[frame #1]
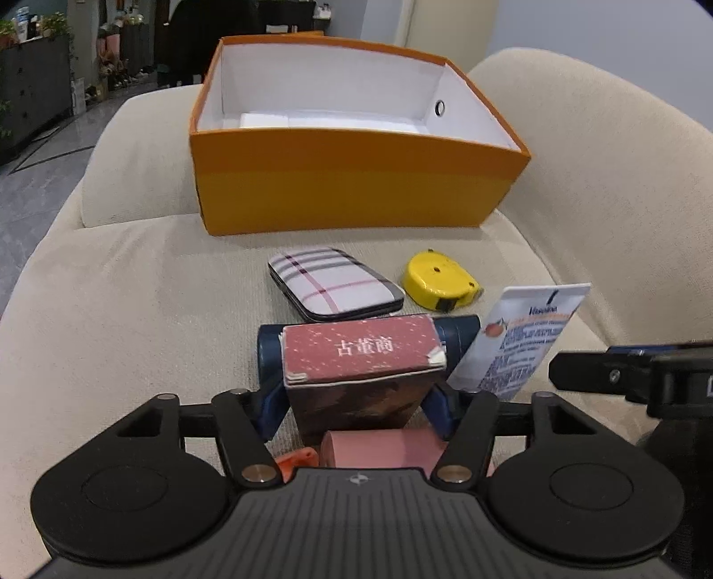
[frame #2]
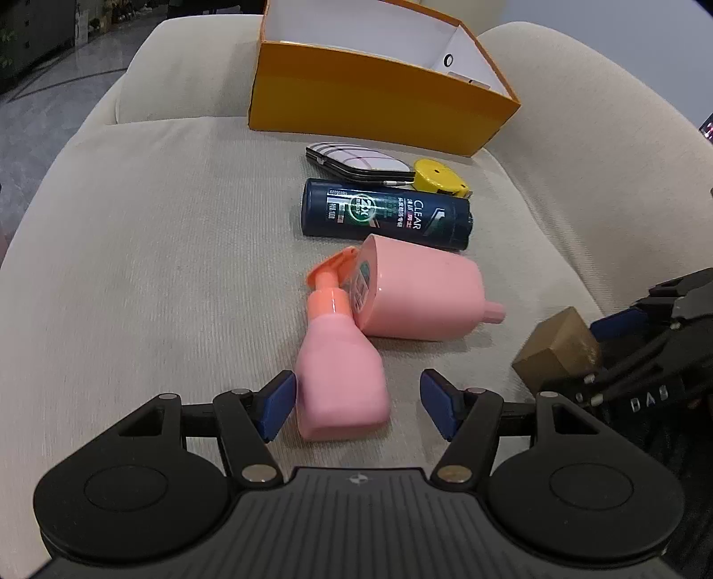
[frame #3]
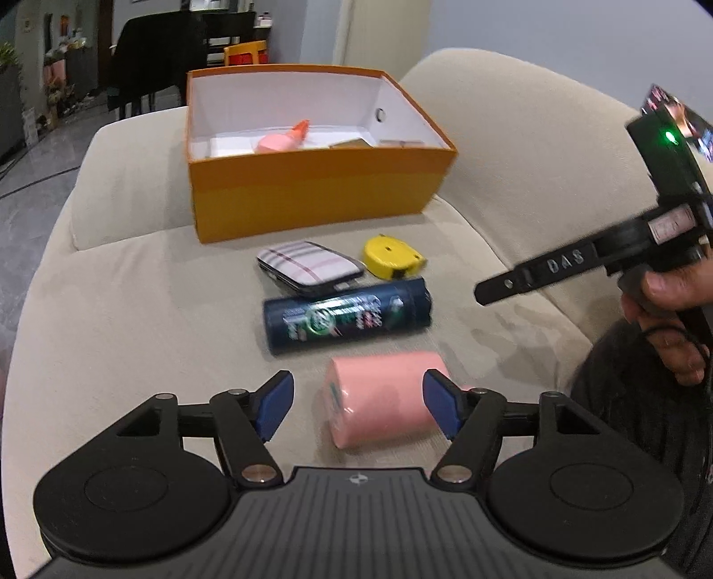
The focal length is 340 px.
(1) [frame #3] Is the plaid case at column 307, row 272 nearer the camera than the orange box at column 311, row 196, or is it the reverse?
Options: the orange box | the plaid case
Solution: the plaid case
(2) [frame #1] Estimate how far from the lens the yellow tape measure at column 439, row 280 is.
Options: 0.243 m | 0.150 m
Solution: 0.243 m
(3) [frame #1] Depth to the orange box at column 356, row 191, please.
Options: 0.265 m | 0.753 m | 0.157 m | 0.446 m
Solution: 0.265 m
